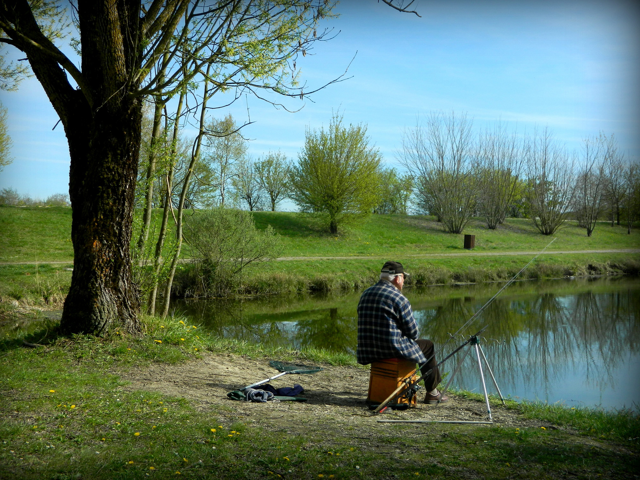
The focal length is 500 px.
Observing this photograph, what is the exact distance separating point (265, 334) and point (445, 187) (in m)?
30.0

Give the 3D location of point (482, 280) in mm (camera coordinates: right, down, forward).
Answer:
(8188, 2047, 25649)

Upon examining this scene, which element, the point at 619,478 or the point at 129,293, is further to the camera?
the point at 129,293

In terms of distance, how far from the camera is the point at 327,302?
1968cm

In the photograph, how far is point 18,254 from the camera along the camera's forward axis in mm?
21764

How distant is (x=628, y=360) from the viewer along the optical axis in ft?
37.5

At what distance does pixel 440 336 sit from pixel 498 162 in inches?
1422

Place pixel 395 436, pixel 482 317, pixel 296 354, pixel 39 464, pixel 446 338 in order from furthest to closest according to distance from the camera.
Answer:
pixel 482 317
pixel 446 338
pixel 296 354
pixel 395 436
pixel 39 464

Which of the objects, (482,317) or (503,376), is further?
(482,317)

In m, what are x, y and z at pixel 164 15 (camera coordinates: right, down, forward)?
(-2.31, -3.33, 7.45)

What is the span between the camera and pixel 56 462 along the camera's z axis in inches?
133

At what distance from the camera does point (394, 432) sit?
4509mm

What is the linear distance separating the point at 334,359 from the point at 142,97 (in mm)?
5021

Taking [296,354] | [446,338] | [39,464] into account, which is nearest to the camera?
[39,464]

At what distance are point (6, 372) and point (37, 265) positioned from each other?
12.8m

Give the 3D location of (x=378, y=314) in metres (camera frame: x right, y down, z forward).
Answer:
(0.62, 0.79, 5.39)

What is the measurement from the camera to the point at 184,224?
1852 centimetres

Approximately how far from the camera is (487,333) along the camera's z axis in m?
14.4

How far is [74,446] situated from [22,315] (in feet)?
35.0

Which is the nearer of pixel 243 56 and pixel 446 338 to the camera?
pixel 243 56

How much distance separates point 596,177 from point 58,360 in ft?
107

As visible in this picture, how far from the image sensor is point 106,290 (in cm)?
673

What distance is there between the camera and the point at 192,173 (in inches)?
368
